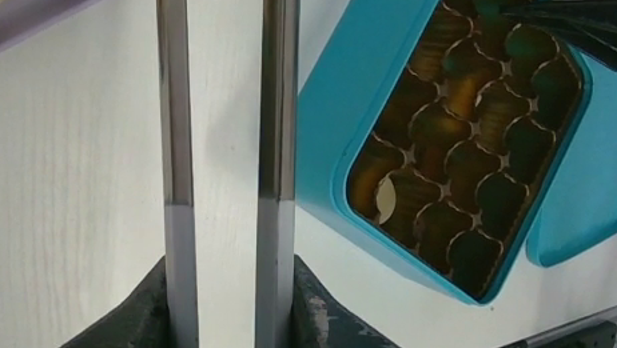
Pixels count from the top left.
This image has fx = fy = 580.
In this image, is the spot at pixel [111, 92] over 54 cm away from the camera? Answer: Nope.
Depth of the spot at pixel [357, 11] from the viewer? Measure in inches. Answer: 13.2 in.
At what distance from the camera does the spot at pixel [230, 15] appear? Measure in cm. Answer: 29.2 cm.
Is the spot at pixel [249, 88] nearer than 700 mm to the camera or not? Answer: Yep.
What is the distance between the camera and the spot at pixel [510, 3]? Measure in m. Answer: 0.352 m.
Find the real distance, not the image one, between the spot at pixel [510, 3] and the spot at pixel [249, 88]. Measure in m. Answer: 0.163 m.
